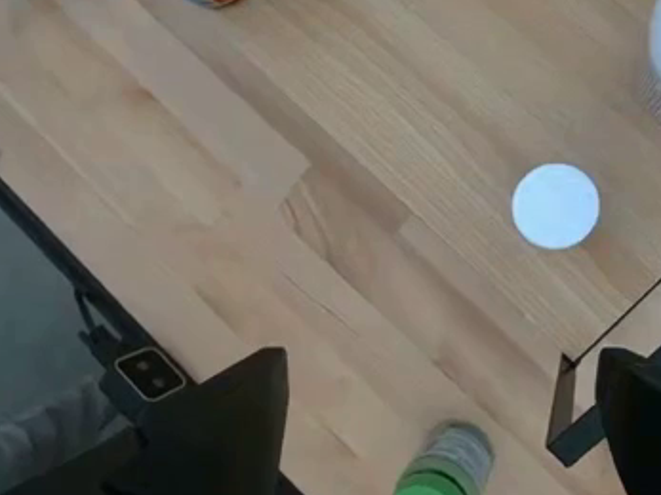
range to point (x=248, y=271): 0.47 m
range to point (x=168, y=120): 0.49 m
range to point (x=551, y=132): 0.34 m
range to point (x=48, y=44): 0.53 m
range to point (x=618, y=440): 0.09 m
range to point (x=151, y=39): 0.49 m
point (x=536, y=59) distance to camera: 0.34 m
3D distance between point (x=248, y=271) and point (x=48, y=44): 0.26 m
